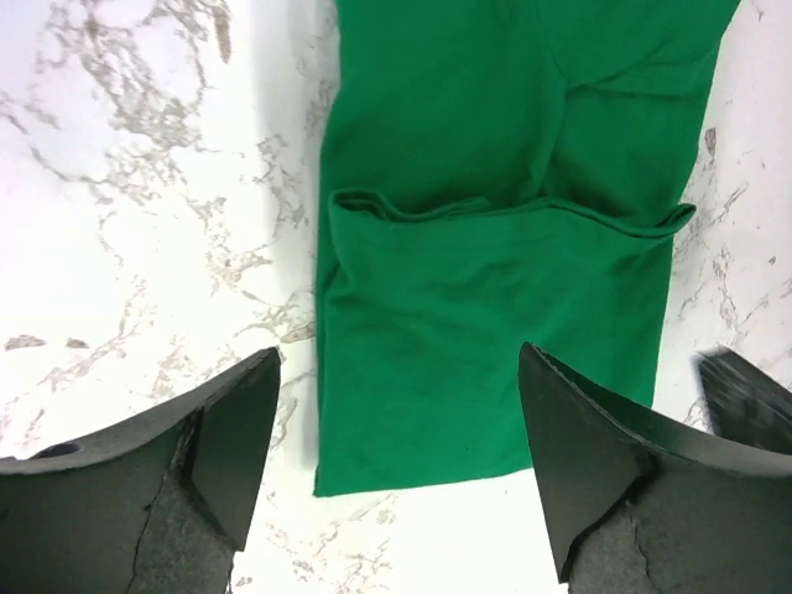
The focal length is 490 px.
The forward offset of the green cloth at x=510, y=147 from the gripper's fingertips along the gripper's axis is 11.1 centimetres.
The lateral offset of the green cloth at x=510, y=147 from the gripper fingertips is 5.0 centimetres right.
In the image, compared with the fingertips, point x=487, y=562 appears lower.
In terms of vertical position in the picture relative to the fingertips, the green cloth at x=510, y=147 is further up.
